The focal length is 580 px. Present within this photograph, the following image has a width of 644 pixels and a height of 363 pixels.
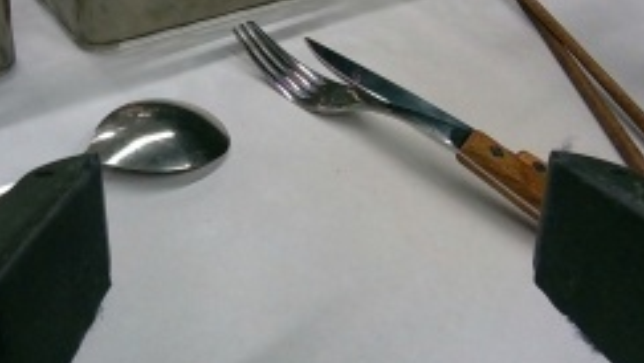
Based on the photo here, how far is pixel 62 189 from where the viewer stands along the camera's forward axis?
0.259ft

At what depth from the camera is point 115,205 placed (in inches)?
6.96

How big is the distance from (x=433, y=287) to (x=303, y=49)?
12.9cm

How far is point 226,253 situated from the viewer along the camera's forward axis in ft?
0.577

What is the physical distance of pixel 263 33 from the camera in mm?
250

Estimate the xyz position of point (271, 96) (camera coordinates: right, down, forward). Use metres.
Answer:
(-0.021, -0.035, 0.234)

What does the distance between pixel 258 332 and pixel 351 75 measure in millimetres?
133

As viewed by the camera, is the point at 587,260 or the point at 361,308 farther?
the point at 361,308

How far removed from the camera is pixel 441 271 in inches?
7.64

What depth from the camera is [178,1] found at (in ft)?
0.767

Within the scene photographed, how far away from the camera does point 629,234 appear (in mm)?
81

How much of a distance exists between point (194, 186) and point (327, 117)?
0.068 m

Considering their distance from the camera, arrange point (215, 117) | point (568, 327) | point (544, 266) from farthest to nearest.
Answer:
1. point (215, 117)
2. point (568, 327)
3. point (544, 266)

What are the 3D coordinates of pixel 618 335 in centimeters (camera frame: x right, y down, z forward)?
(4.1, 2.1, 8.5)

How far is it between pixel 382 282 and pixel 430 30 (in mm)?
171

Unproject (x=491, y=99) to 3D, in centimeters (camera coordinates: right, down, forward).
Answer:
(7.9, -3.9, 27.6)

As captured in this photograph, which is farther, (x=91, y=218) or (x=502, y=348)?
(x=502, y=348)

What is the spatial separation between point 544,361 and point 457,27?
0.636 feet

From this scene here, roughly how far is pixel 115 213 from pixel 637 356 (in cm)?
14.2

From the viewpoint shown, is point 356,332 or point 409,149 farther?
point 409,149

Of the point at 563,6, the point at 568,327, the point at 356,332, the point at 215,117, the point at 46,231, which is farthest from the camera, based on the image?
the point at 563,6

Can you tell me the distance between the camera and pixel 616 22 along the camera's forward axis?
37.5cm

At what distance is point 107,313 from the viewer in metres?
0.152
